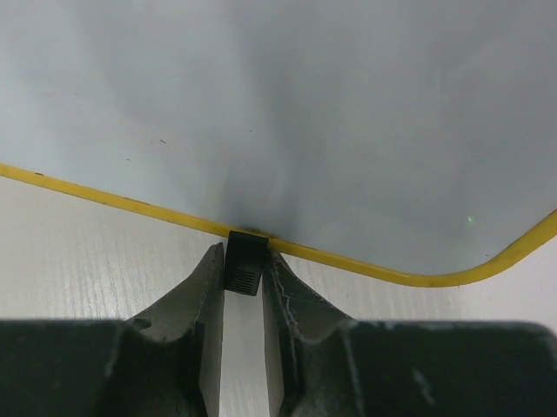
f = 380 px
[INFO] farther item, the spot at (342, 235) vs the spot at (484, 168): the spot at (342, 235)
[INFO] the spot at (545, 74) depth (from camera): 7.5 centimetres
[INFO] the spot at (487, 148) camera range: 9.0 centimetres
